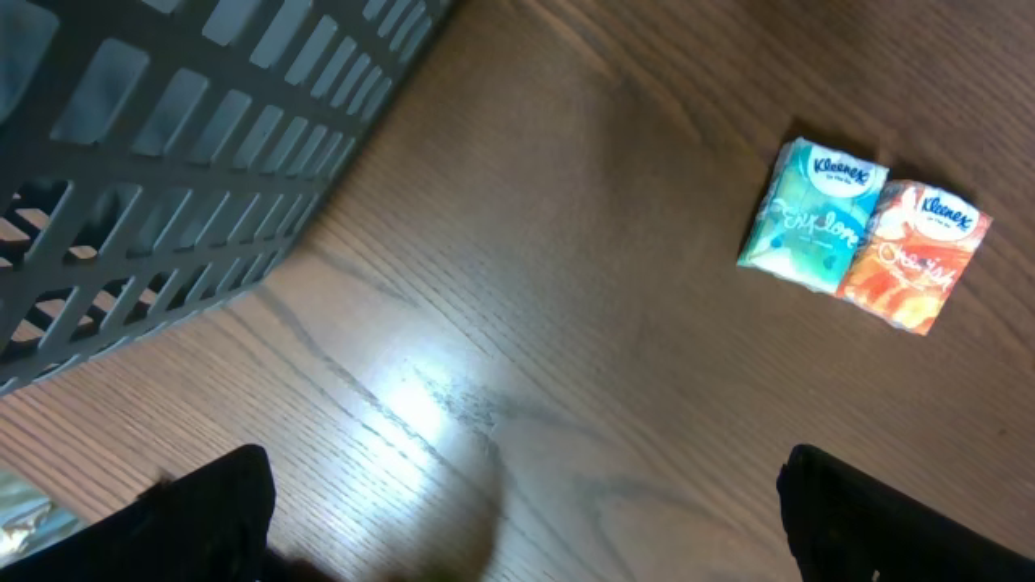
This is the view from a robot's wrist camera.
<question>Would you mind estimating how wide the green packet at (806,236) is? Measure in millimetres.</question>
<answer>55 mm.</answer>
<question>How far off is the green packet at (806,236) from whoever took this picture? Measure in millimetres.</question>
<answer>284 mm.</answer>
